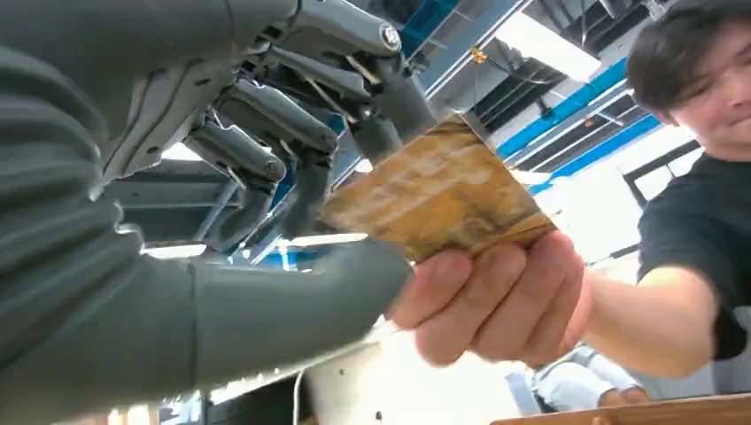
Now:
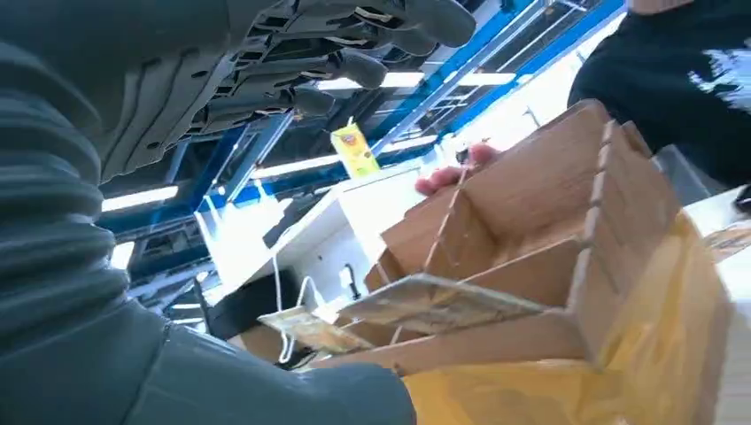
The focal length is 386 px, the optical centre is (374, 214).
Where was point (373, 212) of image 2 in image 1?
[420, 364]
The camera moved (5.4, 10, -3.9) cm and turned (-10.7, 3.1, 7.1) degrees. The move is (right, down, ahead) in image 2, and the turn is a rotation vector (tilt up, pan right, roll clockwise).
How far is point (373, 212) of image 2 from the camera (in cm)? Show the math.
Same point in image 1: (420, 364)
Lens distortion: small
With the camera's turn undone = (420, 364) rotated by (10.7, -3.1, -7.1) degrees = (410, 280)
Parallax in y = 280 − 212 = 68 px
Pixels from centre = 280 − 214 = 66 px
Depth = (focal length × move down − pixels from centre × move ahead) / parallax = (386 × 10 − 66 × (-3.9)) / 68 = (3860 − (-257.4)) / 68 = 4117.4 / 68 = 60.5 cm
